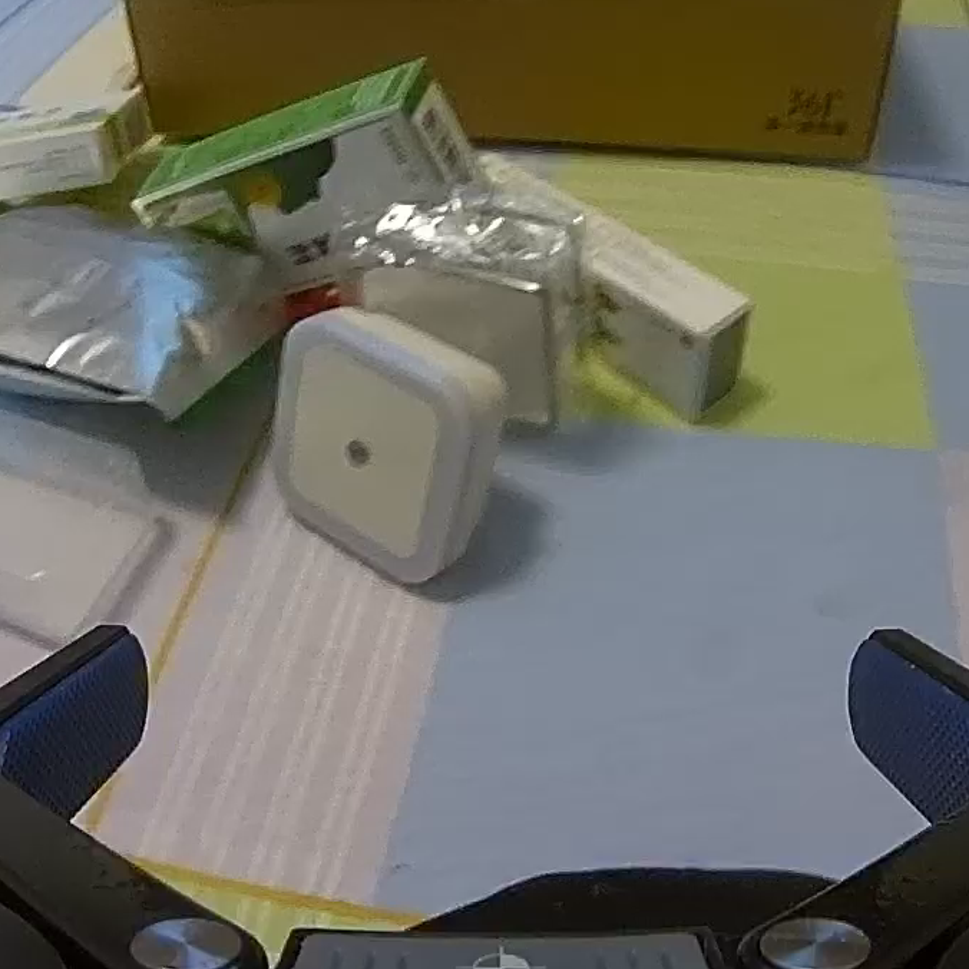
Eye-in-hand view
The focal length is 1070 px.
Is a green carton in the frame?
Yes.
Give the pixel coordinates of a silver foil pouch. (Use "NOT_FOUND" if it's out of view.)
(73,307)
I'm wondering whether the white square night light is less wide than 6.2 in. (Use "NOT_FOUND" if it's out of view.)
Yes.
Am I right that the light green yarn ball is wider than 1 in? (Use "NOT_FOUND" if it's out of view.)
NOT_FOUND
At which pixel can you see a long white box, and how far away, in inches? (Use "NOT_FOUND" if it's out of view.)
(2,156), 16 in
